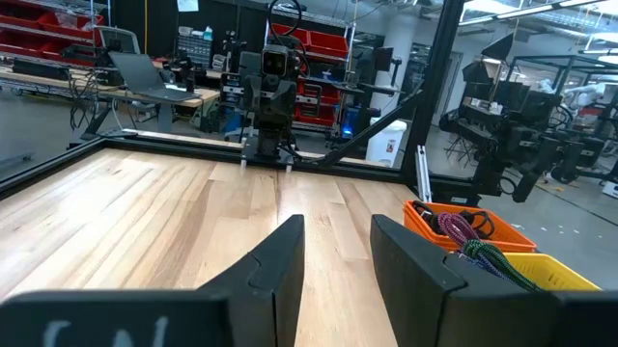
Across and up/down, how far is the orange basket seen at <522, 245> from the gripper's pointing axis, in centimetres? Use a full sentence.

In the tool frame, pointing the fingers straight at the orange basket seen at <522, 245> calls for a shift of 27.1 centimetres right and 17.3 centimetres down.

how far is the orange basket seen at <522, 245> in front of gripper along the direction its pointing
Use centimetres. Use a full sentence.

Moving straight along its axis, the tool tip reaches the level of the orange basket seen at <522, 245> after 26.2 centimetres.

